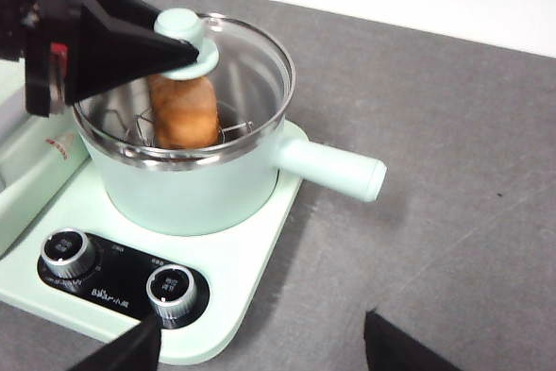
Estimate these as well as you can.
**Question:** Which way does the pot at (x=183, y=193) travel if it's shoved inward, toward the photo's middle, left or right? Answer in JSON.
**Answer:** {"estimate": "right"}

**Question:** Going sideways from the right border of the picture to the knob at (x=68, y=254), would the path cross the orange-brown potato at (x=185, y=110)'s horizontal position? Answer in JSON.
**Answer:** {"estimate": "yes"}

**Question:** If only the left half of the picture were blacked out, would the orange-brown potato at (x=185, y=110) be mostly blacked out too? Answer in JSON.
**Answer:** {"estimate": "yes"}

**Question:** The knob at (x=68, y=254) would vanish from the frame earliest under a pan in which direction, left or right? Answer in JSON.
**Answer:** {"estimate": "right"}

